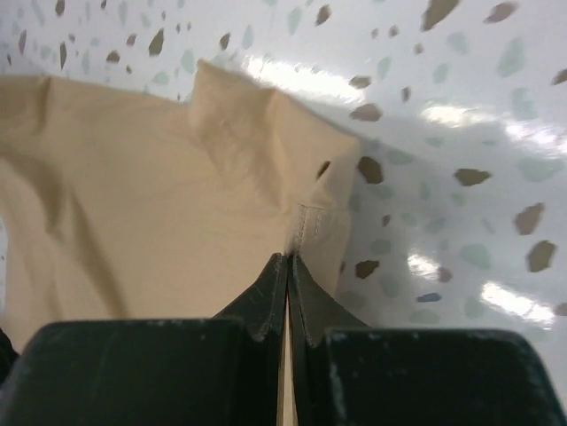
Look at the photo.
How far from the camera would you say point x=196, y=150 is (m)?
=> roughly 0.301m
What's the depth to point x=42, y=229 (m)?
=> roughly 0.437m
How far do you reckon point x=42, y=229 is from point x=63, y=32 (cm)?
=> roughly 23.6cm
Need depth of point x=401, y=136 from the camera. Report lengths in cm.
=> roughly 22.4cm
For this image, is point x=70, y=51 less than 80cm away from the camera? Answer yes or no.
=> yes
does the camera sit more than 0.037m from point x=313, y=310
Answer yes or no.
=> yes
